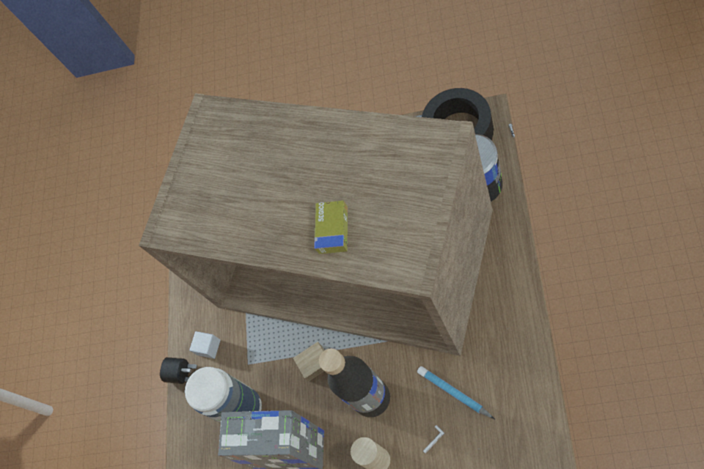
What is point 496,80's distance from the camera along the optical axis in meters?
2.312

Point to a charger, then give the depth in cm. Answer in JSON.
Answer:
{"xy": [175, 370], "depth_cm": 131.3}

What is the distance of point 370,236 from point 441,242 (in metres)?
0.092

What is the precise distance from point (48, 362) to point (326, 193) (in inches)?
60.72

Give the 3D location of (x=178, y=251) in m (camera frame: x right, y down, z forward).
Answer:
(-0.235, 0.023, 1.109)

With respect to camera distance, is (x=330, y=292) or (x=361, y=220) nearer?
(x=361, y=220)

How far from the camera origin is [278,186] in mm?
1109

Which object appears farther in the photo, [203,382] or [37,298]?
[37,298]

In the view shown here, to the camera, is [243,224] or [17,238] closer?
[243,224]

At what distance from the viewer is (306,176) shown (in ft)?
3.625

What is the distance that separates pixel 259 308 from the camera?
134.3 centimetres

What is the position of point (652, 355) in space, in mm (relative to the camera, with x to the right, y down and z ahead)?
(703, 284, 1919)

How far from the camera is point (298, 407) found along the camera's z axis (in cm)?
127.5

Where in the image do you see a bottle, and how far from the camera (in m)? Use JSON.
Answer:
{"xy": [355, 383], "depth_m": 1.100}

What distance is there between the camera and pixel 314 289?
1.331 m

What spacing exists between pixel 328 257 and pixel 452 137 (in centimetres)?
22.6

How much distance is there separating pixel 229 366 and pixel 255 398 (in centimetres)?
9.1

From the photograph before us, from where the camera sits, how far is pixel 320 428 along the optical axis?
1231mm

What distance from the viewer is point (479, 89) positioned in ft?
7.600
